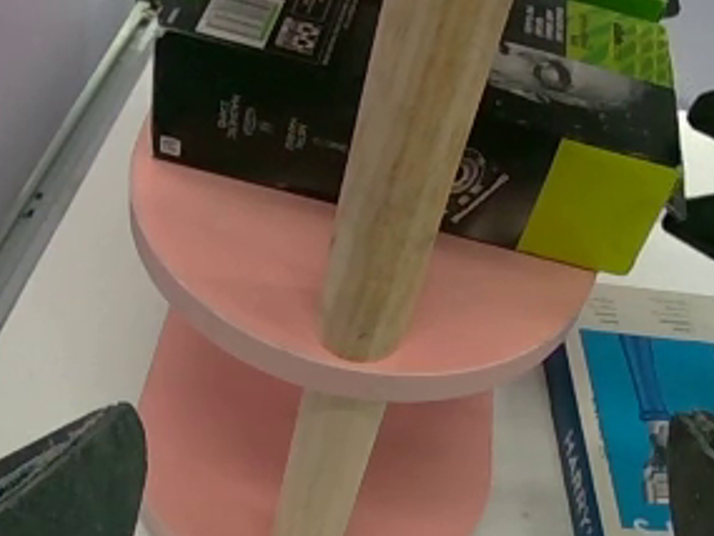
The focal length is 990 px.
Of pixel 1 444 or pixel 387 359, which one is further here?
pixel 1 444

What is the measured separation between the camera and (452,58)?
0.23 meters

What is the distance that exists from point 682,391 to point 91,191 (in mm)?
381

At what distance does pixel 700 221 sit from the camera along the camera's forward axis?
0.39 metres

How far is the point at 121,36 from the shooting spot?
31.06 inches

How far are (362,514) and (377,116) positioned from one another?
0.869 ft

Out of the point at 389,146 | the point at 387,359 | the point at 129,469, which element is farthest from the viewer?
the point at 387,359

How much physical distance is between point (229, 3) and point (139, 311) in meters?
0.27

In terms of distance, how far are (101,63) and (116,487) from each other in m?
0.67

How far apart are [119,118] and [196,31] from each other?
38.4cm

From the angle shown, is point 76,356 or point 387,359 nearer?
point 387,359

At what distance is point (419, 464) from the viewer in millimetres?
493

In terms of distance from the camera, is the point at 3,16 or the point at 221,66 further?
the point at 3,16

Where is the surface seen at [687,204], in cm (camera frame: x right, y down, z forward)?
(13.4, -2.6, 39.2)

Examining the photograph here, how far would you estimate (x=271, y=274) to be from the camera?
33.4 centimetres

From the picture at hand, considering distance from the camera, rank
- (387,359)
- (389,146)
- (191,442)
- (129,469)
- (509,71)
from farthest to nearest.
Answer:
(191,442), (509,71), (387,359), (389,146), (129,469)

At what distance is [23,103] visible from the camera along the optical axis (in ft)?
2.05

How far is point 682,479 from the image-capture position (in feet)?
0.45

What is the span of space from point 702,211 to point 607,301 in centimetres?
20.6

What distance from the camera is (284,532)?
409 millimetres

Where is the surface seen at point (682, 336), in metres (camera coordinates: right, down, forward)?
(0.197, 0.042, 0.582)

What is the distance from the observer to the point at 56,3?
64.2 cm

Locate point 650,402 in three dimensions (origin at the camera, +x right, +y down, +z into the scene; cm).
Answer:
(16.5, 7.5, 54.1)
